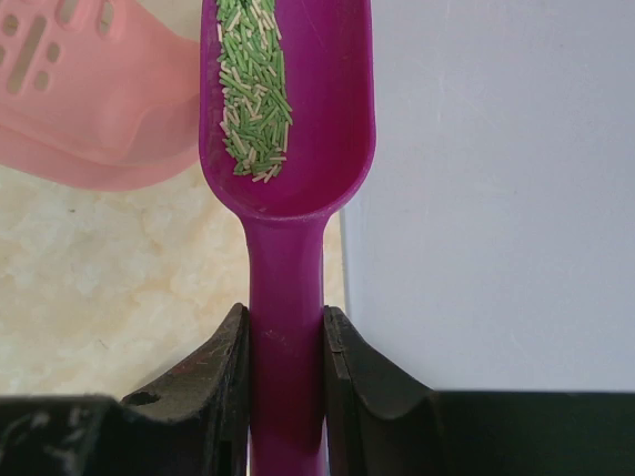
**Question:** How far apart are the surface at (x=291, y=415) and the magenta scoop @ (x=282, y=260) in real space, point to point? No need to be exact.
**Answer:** 5 centimeters

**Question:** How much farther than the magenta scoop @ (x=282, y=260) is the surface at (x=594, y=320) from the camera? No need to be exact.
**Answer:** 24 centimeters

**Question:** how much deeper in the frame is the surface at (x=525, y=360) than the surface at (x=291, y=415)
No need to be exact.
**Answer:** 33 centimeters

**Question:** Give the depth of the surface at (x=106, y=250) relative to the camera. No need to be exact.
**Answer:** 27 centimeters

